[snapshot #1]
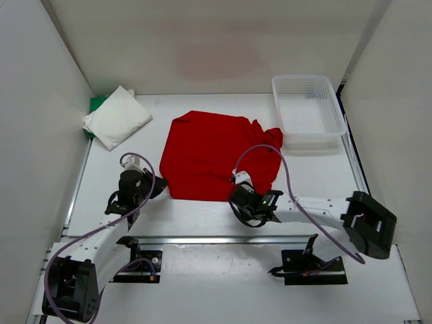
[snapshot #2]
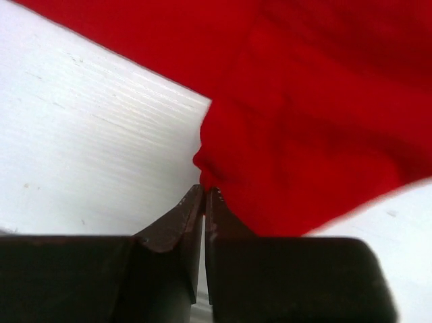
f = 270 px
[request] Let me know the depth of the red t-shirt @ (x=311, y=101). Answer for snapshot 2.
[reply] About 13.7 cm.
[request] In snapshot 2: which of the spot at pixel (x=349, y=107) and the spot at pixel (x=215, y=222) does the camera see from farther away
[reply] The spot at pixel (x=349, y=107).
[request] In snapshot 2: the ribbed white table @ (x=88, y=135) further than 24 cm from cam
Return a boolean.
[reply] False
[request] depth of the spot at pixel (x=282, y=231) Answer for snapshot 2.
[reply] About 16.1 cm.
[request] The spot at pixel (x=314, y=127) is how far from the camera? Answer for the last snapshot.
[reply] About 14.2 cm.
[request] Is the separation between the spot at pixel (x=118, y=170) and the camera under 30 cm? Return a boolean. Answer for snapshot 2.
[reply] True
